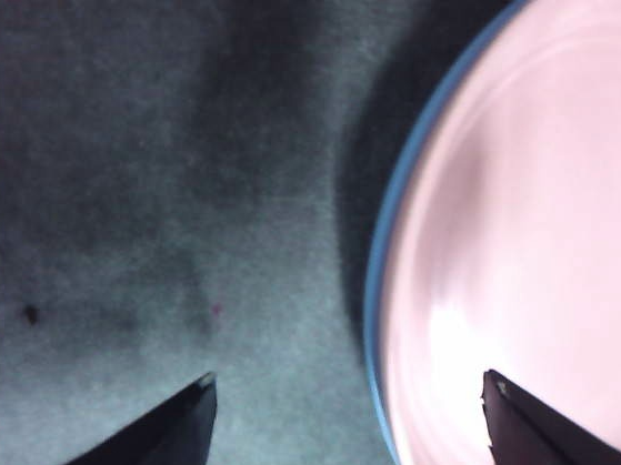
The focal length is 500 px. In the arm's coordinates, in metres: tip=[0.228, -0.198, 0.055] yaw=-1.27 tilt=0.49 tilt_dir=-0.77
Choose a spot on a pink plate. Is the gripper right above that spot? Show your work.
Pink plate: pixel (543, 255)
Going straight down, the gripper lands at: (307, 351)
Gap right in the image ≈ 0.083 m
Gap up in the image ≈ 0.027 m
Image right, in the arm's axes = (cos(yaw), sin(yaw)) = (cos(-1.27), sin(-1.27)) = (0.296, -0.955)
Image up, in the arm's axes = (-sin(yaw), cos(yaw)) = (0.955, 0.296)
Move = gap right · image right + gap up · image up = 0.083 · (0.296, -0.955) + 0.027 · (0.955, 0.296) = (0.050, -0.071) m
New position = tip + move = (0.228, -0.198) + (0.050, -0.071) = (0.278, -0.269) m
Distance to move = √(0.050² + (-0.071)²) = 0.087 m
Lined up (within 0.02 m)? 0.087 ≥ 0.02, so no
